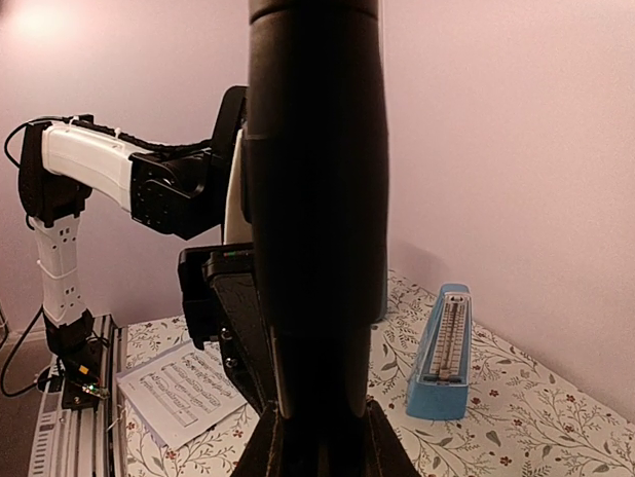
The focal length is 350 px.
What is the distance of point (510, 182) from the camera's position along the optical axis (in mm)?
581

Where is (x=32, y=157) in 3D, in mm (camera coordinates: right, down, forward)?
(-347, -98, 320)

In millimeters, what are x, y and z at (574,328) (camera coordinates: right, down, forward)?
(452, 158, 486)

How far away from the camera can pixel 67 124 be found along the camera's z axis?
1.070ft

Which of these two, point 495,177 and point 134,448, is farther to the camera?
point 495,177

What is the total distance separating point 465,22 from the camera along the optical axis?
22.78 inches

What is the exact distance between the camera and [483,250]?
667 millimetres

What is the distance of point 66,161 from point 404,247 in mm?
792

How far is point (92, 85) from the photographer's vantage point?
0.604 m

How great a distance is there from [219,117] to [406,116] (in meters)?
0.680

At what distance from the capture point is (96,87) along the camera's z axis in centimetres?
60.8

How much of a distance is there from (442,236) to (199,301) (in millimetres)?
700

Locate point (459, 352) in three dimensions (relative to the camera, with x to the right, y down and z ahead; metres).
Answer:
(0.198, 0.158, 0.443)

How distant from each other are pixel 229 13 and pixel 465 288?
746 mm

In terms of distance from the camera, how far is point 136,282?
0.752 m

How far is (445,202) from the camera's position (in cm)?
74.6

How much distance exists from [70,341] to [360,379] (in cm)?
59.5

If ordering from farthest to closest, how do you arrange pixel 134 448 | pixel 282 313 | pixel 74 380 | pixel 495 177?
pixel 495 177
pixel 74 380
pixel 134 448
pixel 282 313

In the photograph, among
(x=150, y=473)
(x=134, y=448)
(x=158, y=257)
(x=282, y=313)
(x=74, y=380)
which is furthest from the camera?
(x=158, y=257)

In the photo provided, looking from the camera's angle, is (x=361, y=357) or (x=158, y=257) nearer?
(x=361, y=357)

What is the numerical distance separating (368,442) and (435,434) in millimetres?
456

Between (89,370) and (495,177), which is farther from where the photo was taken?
(495,177)

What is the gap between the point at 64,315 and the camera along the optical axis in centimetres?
43.6
